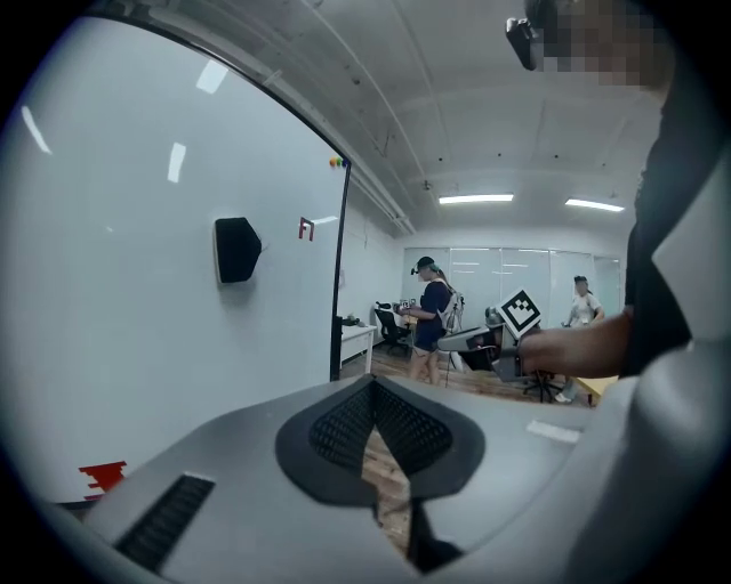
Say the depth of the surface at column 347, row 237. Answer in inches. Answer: 102.0in.
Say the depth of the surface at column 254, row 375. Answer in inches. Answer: 12.8in.
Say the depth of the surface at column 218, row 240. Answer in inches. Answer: 9.5in.
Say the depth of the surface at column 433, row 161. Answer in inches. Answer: 98.7in.
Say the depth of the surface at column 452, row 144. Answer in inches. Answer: 80.9in.
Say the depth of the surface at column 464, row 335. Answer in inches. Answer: 10.9in.
